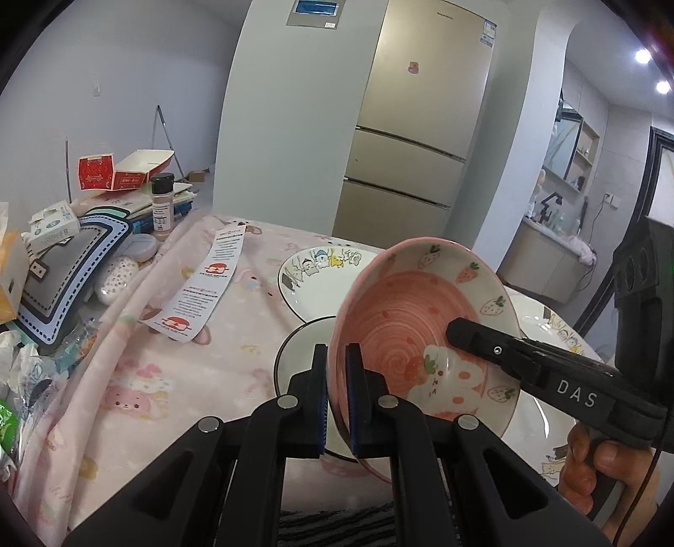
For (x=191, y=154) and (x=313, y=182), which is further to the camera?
(x=191, y=154)

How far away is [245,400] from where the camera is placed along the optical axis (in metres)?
0.183

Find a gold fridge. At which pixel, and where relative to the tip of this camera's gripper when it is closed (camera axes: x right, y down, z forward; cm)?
[413,139], offset (33.6, -66.7, 83.7)

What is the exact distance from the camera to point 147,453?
0.116m

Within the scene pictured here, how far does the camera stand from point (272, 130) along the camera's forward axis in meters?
1.431

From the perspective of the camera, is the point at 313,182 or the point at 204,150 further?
the point at 204,150

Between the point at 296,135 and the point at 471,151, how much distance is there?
3.800 feet

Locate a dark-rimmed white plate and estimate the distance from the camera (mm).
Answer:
(295, 358), 197 mm

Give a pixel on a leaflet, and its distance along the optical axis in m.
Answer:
[207,286], 0.286 m

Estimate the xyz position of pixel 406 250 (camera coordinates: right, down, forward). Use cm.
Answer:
(3.5, -1.7, 12.5)

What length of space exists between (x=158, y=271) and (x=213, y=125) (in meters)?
3.759

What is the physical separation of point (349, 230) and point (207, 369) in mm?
1103

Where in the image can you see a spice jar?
[162, 206]

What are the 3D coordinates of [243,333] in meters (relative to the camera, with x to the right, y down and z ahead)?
(-0.093, 0.050, 0.243)

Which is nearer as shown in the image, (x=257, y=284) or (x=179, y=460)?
(x=179, y=460)

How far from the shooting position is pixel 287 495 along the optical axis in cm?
12.8

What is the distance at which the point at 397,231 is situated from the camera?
47.70 inches

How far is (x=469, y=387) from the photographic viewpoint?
137 mm

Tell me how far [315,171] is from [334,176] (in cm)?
12.4

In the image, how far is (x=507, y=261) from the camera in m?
1.380

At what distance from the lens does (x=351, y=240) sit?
1260mm
